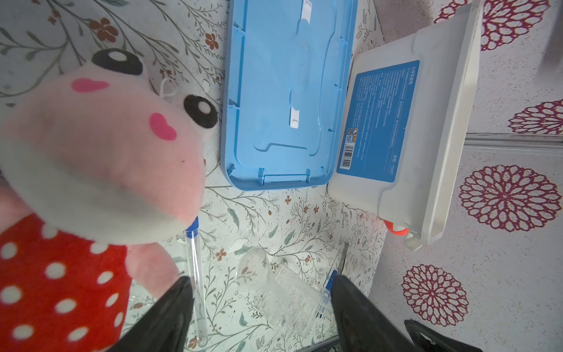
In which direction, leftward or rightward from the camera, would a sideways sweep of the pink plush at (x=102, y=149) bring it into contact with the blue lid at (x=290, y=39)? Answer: rightward
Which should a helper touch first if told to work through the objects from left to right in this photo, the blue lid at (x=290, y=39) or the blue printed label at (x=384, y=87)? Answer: the blue lid
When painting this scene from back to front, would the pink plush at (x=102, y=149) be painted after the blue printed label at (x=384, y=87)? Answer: yes
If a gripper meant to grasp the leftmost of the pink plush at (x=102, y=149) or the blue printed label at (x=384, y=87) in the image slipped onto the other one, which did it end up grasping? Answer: the blue printed label
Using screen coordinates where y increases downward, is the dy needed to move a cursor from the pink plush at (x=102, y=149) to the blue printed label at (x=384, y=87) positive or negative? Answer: negative
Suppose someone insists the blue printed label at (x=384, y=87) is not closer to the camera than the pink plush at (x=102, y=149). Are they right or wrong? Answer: right
